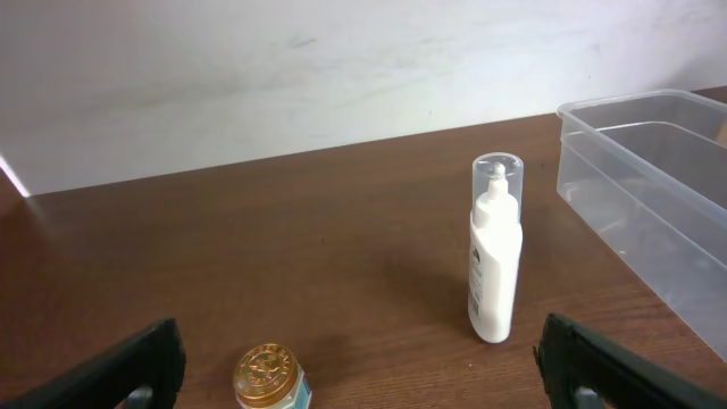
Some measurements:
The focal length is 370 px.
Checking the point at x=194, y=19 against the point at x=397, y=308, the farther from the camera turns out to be the point at x=194, y=19.
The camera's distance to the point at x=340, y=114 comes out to 60.1 cm.
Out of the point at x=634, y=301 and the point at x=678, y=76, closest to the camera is the point at x=634, y=301.
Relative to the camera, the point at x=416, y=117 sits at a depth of 61.5 cm.
